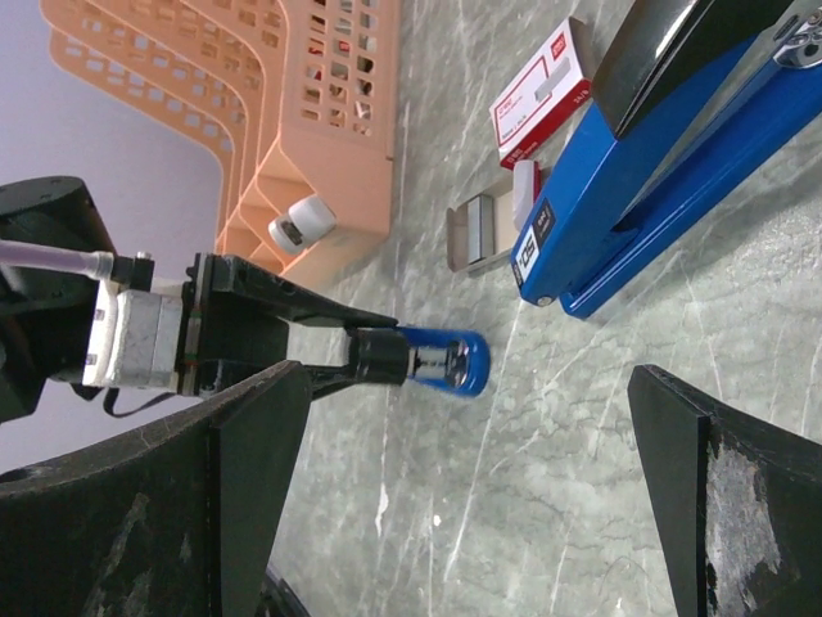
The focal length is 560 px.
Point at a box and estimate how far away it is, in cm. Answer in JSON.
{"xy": [546, 93], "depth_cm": 26.3}
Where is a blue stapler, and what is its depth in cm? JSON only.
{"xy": [719, 70], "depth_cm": 14.8}
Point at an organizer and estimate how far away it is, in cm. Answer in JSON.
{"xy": [236, 70], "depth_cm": 55.4}
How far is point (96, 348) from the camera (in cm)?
24.7
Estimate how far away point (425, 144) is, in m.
0.400
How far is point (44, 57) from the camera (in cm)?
73.8
